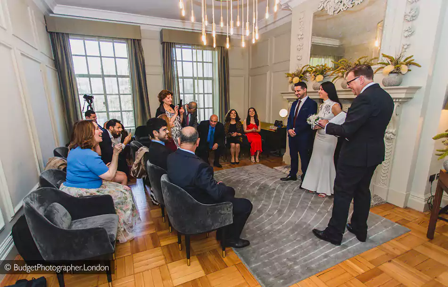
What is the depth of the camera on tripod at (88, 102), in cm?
456.6
